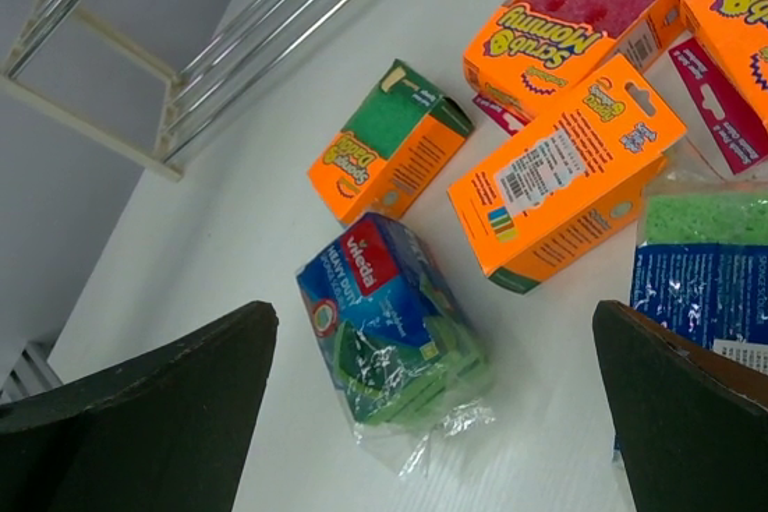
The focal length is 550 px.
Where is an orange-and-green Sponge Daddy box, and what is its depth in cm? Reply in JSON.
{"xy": [562, 184], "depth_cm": 30.1}
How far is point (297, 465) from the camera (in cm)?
39.8
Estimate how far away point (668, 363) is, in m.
0.100
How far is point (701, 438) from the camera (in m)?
0.087
